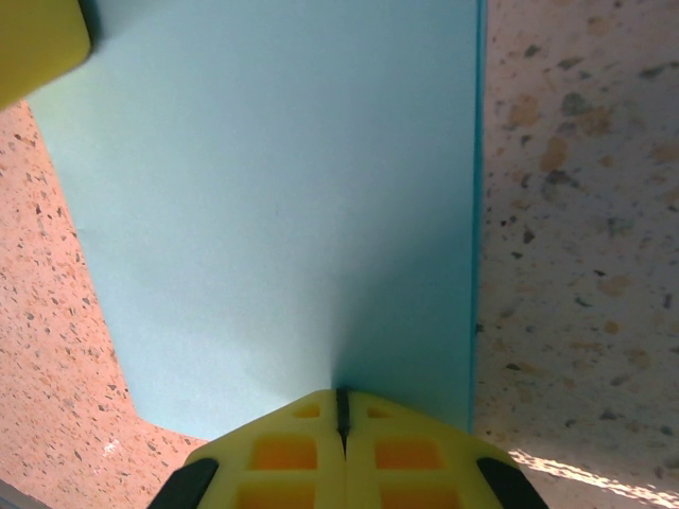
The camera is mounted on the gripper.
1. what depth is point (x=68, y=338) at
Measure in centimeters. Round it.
13cm, roughly.
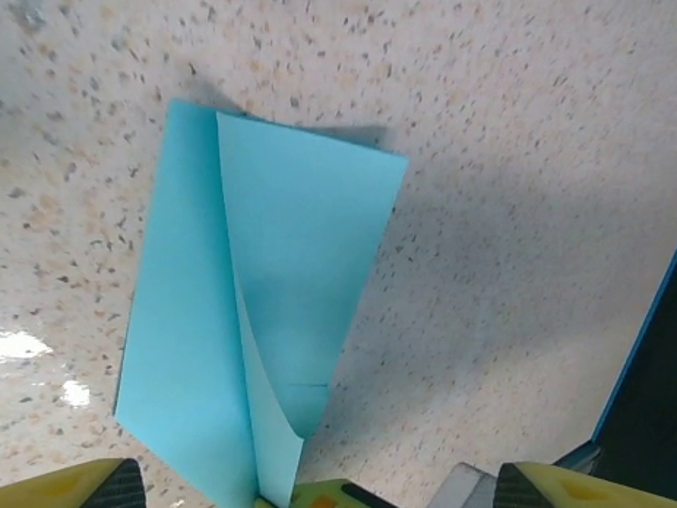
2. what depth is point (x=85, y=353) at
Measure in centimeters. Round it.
16cm, roughly.
